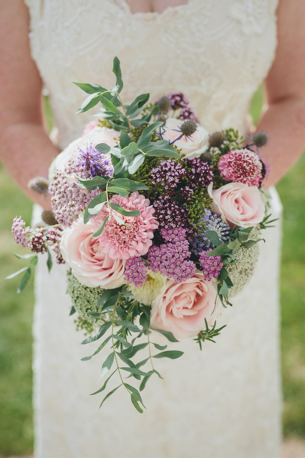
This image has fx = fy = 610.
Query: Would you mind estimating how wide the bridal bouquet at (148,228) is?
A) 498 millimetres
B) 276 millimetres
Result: B)
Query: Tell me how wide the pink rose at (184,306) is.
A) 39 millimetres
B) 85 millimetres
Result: B)
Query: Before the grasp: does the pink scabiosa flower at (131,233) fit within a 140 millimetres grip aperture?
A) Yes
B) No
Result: A)
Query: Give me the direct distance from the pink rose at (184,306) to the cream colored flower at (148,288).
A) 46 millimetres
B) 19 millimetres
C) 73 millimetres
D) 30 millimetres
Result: A)
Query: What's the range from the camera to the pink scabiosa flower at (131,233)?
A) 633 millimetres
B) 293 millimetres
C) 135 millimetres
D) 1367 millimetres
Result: A)
